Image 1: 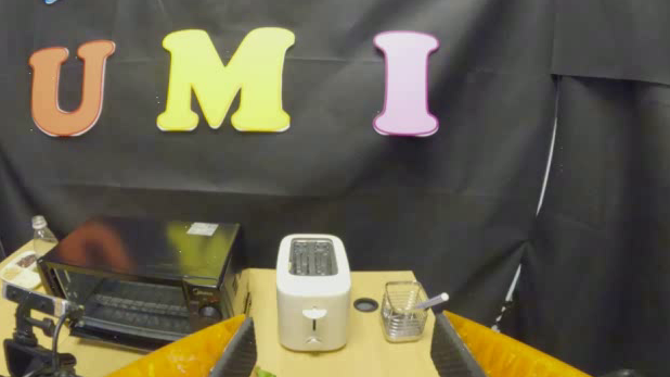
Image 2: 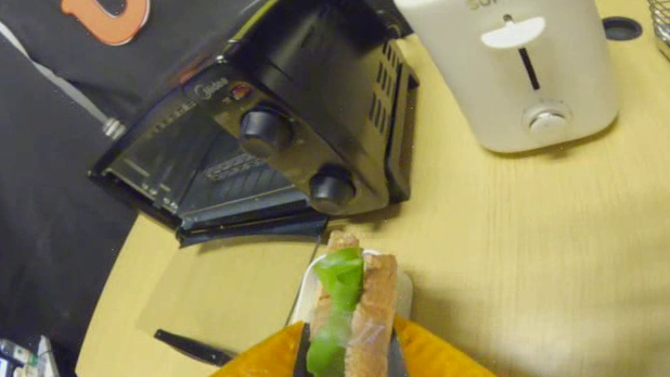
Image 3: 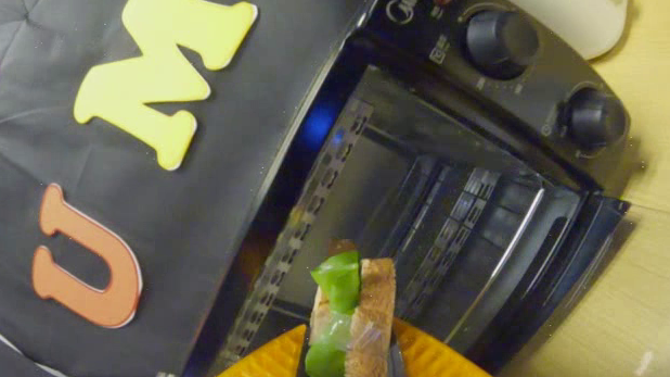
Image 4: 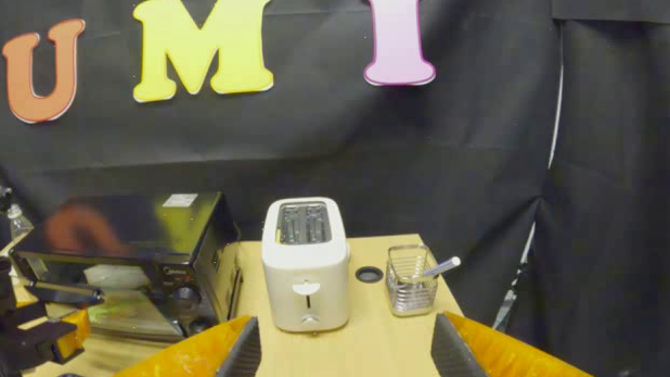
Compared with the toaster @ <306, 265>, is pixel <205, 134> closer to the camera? no
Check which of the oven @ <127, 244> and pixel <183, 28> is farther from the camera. pixel <183, 28>
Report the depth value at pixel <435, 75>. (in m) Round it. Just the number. 0.75
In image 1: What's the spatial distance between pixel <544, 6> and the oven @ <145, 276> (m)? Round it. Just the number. 1.20
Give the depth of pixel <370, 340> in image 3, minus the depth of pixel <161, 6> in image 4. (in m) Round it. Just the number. -0.55
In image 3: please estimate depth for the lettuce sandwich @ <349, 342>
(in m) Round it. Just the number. 0.11
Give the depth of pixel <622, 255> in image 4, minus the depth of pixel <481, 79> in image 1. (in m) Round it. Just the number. -0.26
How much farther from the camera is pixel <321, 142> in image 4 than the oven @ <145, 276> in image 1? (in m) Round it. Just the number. 0.37
